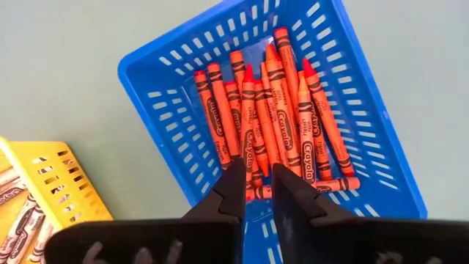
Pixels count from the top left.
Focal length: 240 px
the blue tray @ (154, 73) offset from the gripper tips along pointing direction ... 0.047 m.
jaw alignment to the blue tray @ (154, 73) ... Left 0.059 m, then up 0.040 m.
